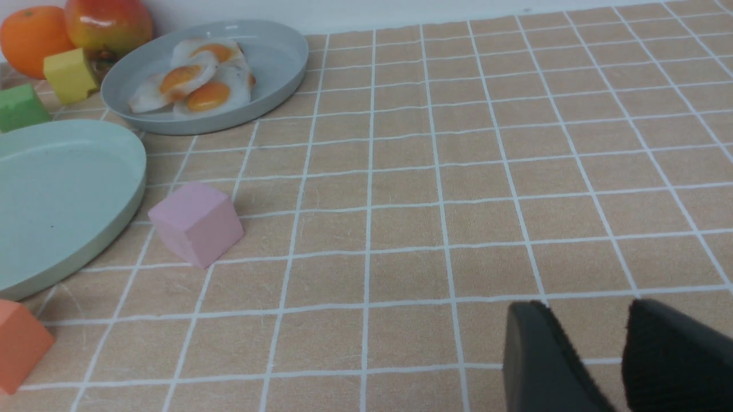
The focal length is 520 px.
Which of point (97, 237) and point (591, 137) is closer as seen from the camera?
point (97, 237)

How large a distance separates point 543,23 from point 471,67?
0.351 feet

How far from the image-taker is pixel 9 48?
19.78 inches

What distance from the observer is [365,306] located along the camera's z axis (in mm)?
284

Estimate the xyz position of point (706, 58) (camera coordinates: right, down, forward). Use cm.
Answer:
(27.3, -13.0, 43.3)

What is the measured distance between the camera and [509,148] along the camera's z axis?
37.5 centimetres

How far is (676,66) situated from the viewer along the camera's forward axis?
429mm

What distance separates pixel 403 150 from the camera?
388 mm

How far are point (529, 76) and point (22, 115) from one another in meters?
0.424

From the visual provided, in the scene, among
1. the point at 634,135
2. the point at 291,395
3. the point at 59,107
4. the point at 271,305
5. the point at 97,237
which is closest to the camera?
the point at 291,395

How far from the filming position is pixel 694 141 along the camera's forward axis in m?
0.357

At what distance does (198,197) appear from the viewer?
1.026 feet

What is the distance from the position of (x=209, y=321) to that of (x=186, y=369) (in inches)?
1.18

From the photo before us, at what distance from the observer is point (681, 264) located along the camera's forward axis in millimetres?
281

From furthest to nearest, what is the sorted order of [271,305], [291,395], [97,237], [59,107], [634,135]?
[59,107] → [634,135] → [97,237] → [271,305] → [291,395]

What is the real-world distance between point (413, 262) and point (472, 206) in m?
0.060

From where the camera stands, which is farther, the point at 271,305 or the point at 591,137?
the point at 591,137

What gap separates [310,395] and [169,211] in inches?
5.44

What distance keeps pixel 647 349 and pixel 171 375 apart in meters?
0.235

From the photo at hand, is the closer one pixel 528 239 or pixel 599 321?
pixel 599 321

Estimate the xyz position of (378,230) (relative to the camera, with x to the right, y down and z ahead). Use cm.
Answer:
(0.1, 0.9, 32.7)

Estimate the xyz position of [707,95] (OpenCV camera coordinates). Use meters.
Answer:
(0.249, -0.090, 0.393)

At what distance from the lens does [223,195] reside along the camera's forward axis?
0.312 meters
